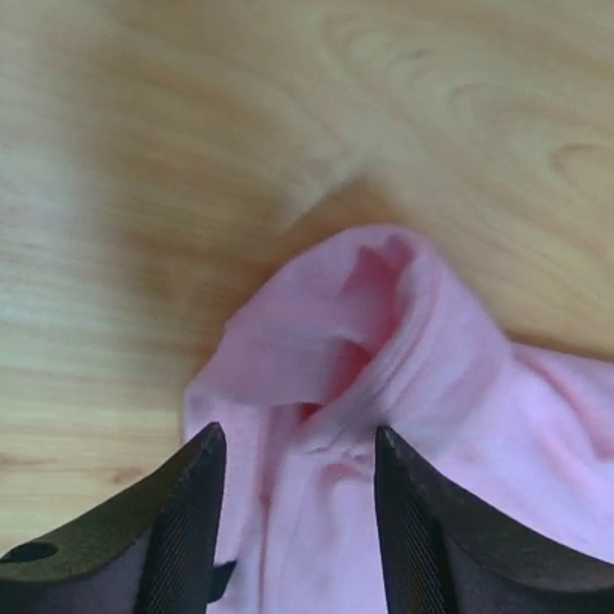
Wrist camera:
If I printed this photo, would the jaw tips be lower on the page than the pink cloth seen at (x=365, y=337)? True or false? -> True.
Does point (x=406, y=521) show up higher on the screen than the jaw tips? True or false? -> False.
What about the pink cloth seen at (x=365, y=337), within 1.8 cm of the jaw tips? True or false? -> False.
